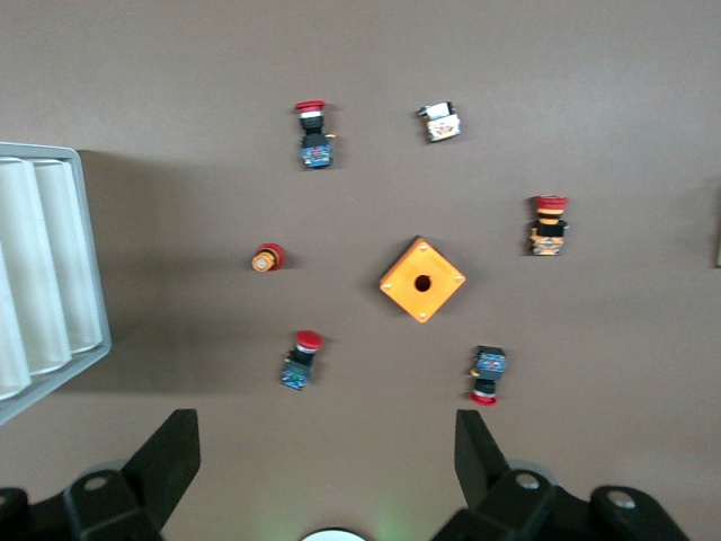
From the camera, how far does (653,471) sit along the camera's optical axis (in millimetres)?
656

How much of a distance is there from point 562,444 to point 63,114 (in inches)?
32.82

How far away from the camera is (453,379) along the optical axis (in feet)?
2.07

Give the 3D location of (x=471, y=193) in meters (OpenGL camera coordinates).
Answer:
(0.140, 0.107, -0.569)

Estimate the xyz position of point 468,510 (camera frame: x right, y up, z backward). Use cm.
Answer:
(2.1, -4.7, -8.7)

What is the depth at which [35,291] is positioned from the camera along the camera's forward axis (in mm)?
506

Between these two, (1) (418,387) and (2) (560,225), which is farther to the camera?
(1) (418,387)

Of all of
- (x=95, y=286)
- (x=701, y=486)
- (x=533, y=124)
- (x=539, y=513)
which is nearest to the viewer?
(x=539, y=513)

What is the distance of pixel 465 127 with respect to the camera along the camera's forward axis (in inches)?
21.67

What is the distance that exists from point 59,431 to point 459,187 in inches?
27.59

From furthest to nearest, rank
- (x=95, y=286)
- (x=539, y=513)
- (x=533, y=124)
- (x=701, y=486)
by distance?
(x=701, y=486) → (x=95, y=286) → (x=533, y=124) → (x=539, y=513)

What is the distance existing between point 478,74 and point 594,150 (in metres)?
0.18

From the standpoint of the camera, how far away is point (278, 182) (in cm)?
57.3

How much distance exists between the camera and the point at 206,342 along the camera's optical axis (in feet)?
2.06

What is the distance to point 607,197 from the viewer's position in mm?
565

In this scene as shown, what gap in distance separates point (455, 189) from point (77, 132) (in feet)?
1.64

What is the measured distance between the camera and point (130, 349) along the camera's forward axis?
25.00 inches

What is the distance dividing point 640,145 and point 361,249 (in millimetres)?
380

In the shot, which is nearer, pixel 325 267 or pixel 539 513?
pixel 539 513

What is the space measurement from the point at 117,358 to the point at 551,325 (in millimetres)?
628

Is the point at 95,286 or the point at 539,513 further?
the point at 95,286

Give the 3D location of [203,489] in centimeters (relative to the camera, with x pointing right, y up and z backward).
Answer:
(-25.4, -33.9, -68.7)

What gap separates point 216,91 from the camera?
54.9cm
